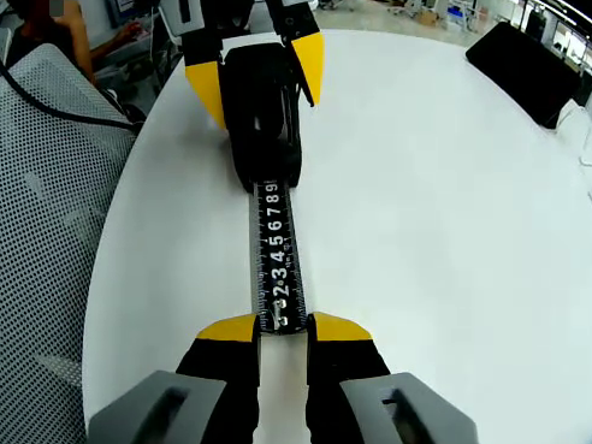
- Edge to edge, how wide is the black plastic tape measure? I need it in inches. Return JSON.
- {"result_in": 0.9}
